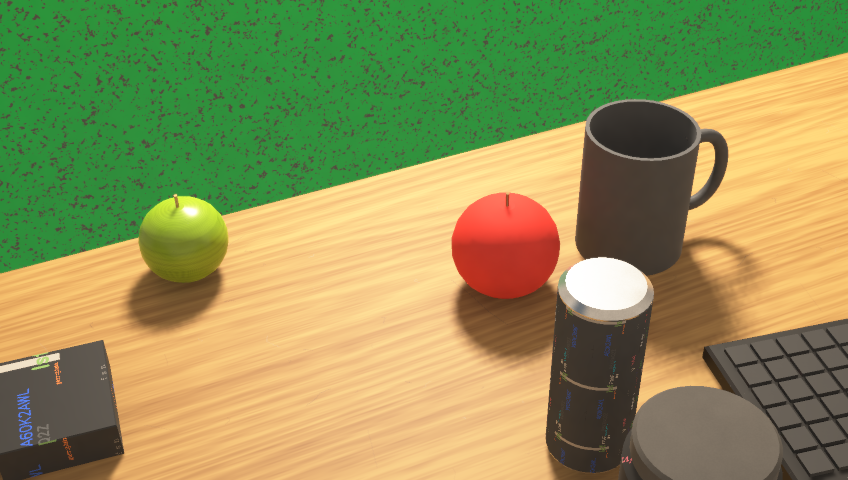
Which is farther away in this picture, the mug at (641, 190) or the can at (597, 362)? The mug.
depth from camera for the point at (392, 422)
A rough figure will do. About 71 cm.
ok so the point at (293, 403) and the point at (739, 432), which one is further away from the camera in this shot The point at (293, 403).
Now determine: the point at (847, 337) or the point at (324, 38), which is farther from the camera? The point at (324, 38).
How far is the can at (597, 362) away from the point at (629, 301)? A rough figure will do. About 4 cm.
